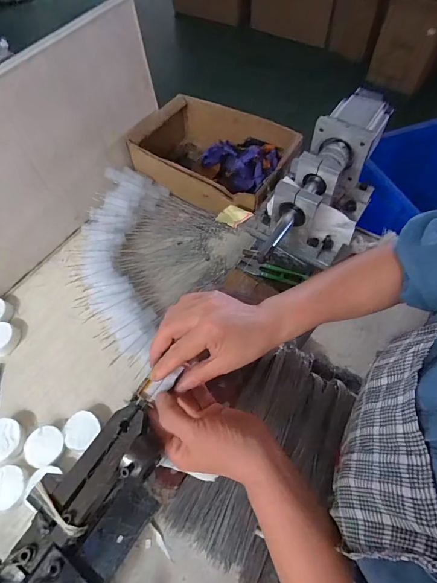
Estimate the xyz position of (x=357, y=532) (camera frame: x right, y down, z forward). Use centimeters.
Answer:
(10.1, 17.5, 25.0)

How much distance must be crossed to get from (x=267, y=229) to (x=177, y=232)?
7.12 inches

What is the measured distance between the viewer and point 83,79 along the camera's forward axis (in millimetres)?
548

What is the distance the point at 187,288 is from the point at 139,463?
12.25 inches

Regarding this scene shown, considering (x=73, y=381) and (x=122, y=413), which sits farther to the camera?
(x=73, y=381)

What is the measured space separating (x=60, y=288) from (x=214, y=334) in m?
0.383

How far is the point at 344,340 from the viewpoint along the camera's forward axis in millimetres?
523

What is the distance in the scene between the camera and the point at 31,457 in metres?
0.434

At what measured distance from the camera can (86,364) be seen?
0.519 m

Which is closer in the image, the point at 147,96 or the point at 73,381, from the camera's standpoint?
the point at 73,381

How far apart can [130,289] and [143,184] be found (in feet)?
0.763

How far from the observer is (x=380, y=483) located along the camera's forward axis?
0.823 feet

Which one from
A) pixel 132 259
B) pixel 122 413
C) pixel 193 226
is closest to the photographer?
pixel 122 413

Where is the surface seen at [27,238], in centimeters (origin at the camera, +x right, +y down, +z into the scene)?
(-32.1, -8.9, 57.6)

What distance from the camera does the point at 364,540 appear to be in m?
0.241

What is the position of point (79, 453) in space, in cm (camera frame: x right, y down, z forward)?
(-17.6, 20.6, 43.6)

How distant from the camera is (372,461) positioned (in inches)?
10.61

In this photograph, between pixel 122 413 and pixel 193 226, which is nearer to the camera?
pixel 122 413

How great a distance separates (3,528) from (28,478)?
59 mm

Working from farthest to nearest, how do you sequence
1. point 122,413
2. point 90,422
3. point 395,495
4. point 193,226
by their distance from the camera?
point 193,226
point 90,422
point 122,413
point 395,495

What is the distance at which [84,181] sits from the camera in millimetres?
605

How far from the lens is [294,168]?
0.609 metres

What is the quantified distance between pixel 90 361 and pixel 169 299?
152 mm
